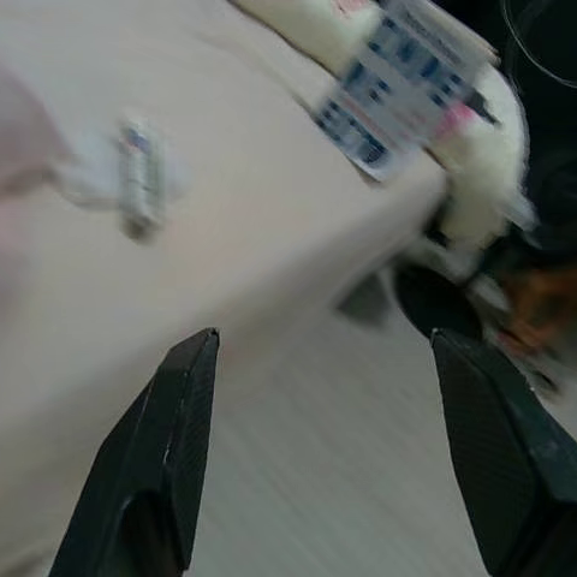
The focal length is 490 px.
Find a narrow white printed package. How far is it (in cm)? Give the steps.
Location: (421, 60)
Endpoints: (357, 57), (443, 119)
Apparent size = √((443 - 357)² + (119 - 57)²) = 106 px
Actual size ≈ 12.8 cm
Distance from the camera = focal length · actual size / apparent size = 490 · 12.8 / 106 = 59.2 cm
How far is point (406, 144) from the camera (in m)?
0.61
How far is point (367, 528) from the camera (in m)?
0.87
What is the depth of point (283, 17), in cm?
80.4
